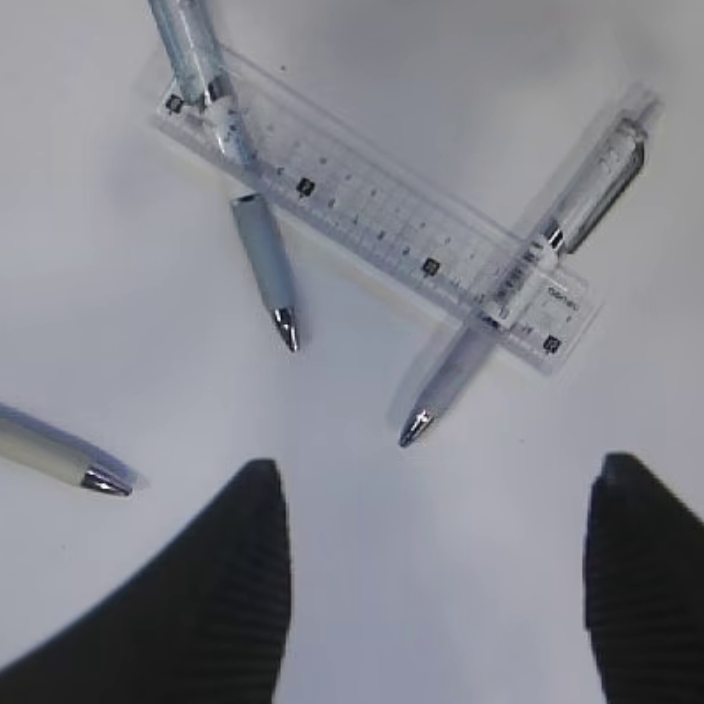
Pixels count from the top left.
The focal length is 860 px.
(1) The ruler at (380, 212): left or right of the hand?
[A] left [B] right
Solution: [A]
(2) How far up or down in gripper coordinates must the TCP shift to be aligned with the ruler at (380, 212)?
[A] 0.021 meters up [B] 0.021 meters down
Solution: [B]
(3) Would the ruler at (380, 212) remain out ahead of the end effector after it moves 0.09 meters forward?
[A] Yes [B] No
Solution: [A]
